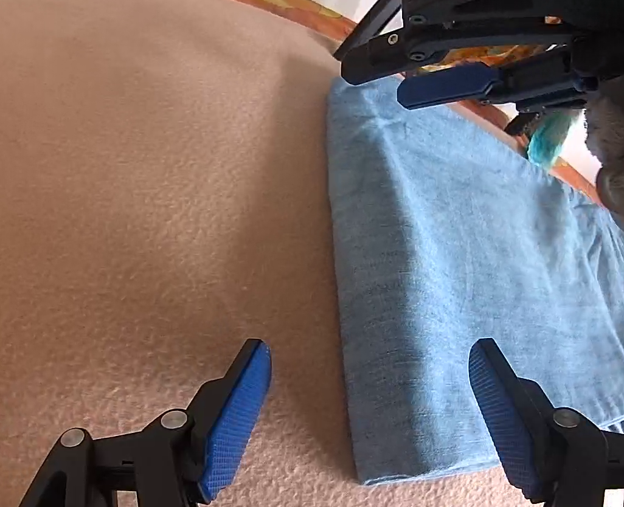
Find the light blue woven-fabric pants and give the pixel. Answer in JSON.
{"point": [475, 269]}
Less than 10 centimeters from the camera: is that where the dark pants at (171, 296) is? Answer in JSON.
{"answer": null}
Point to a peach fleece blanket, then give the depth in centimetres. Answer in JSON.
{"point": [104, 178], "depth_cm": 13.3}
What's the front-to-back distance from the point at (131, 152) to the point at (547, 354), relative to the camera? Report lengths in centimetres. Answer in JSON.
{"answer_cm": 4.3}
